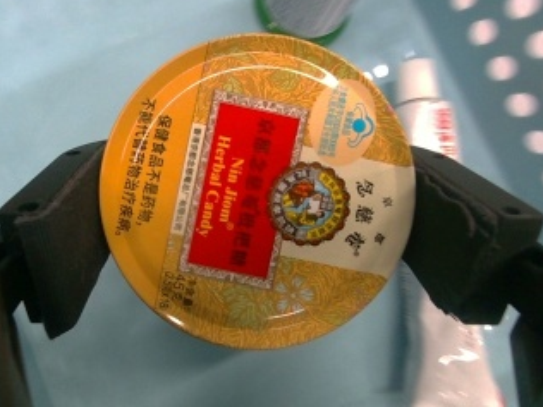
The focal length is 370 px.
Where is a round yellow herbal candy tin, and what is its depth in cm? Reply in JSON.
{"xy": [258, 174], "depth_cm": 7.4}
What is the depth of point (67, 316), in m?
0.07
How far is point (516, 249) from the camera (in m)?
0.06
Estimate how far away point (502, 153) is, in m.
0.14
